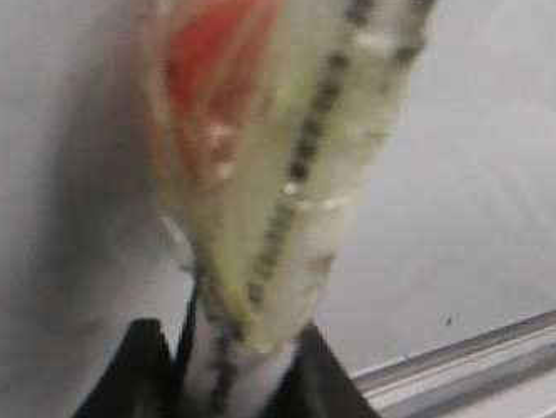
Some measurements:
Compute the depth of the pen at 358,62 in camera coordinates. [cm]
8.2 centimetres
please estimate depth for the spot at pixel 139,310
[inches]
5.0 inches
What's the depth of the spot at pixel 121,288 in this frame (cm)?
12.1 centimetres
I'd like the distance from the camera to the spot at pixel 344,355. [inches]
7.8 inches
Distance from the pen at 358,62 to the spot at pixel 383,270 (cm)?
10.5 centimetres
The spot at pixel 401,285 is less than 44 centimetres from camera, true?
Yes
